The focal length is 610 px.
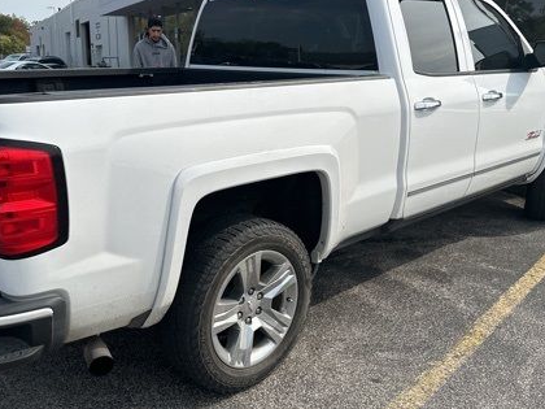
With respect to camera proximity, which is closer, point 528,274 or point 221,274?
point 221,274

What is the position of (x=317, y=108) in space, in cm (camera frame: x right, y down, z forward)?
(21, -46, 298)

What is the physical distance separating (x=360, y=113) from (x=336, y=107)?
0.65 ft

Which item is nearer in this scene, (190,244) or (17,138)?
(17,138)

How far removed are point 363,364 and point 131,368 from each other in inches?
48.8

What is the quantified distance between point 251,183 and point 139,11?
28125 millimetres

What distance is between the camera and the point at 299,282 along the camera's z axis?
3.10m

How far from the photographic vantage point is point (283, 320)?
3.07 metres

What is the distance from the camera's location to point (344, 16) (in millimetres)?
3784

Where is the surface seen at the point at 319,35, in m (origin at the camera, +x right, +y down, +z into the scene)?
(0.30, -1.08, 3.94)

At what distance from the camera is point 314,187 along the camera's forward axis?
321 cm

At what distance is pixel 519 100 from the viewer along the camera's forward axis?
474cm

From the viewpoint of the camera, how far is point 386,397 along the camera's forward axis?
297cm

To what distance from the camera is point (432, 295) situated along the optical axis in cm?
418

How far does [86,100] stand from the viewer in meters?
2.09

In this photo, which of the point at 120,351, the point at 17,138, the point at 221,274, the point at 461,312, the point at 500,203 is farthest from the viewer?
the point at 500,203

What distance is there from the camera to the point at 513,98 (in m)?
4.65

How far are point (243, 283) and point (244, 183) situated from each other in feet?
1.59

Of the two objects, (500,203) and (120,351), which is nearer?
(120,351)

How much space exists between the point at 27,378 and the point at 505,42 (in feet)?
13.6

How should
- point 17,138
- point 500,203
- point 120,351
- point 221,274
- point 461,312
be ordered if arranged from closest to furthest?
1. point 17,138
2. point 221,274
3. point 120,351
4. point 461,312
5. point 500,203

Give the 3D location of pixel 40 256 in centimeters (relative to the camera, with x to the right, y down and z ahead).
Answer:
(-81, 18, 209)

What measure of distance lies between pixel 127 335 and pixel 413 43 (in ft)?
7.99
